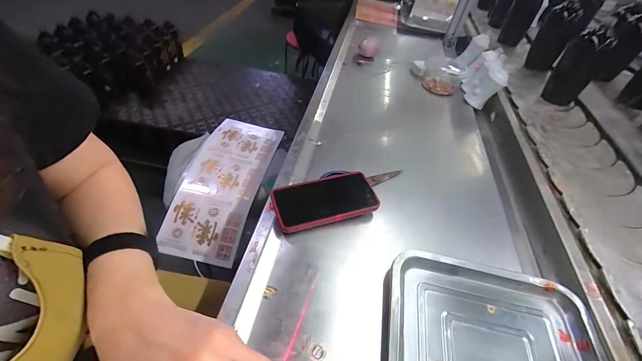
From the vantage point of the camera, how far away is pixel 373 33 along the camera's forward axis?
123.9cm

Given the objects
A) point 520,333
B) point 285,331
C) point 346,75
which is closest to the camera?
point 285,331

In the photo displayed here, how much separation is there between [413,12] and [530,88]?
3.107 ft

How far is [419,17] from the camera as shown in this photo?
1.431 meters

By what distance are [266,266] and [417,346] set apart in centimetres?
21.6

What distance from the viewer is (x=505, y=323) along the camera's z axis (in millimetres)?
402

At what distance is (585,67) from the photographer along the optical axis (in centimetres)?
80.0

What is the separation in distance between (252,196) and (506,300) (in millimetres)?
610

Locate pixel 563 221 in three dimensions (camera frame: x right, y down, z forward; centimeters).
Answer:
(41.8, 7.1, 53.2)

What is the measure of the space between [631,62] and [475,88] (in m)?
0.630

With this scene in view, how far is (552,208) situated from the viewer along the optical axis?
55.5 cm

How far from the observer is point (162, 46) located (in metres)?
1.362

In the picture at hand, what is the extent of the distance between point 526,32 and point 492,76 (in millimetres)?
591

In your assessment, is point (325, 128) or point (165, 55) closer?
point (325, 128)

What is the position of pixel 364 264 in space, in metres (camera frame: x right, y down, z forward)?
(0.155, 0.308, 1.097)

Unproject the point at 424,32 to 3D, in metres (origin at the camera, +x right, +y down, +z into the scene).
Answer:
(0.418, -0.602, 1.242)

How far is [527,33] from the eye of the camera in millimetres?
1200

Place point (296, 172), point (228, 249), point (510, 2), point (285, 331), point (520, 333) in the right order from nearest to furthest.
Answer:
point (285, 331)
point (520, 333)
point (296, 172)
point (228, 249)
point (510, 2)

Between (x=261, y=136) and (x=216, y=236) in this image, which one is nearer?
(x=216, y=236)

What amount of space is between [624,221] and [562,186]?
0.345 ft

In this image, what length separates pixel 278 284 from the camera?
39.6 cm

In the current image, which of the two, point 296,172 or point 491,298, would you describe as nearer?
point 491,298

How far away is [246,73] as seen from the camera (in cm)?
154.4
